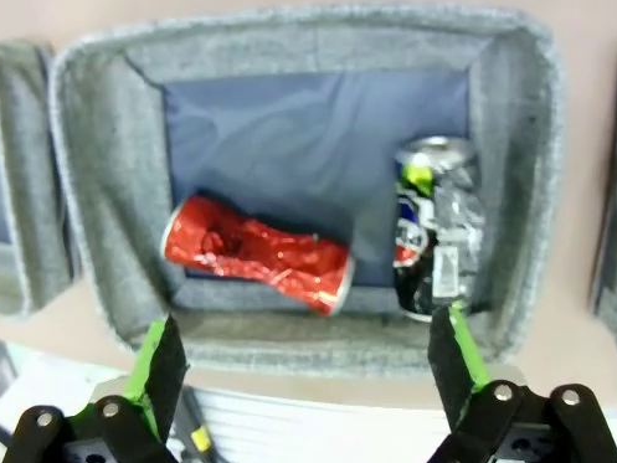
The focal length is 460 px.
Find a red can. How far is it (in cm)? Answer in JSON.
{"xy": [256, 253], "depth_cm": 29.8}
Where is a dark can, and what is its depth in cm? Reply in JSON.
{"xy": [435, 225], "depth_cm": 26.8}
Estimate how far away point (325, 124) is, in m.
0.30
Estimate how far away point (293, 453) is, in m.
0.60
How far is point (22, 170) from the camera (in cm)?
30.4
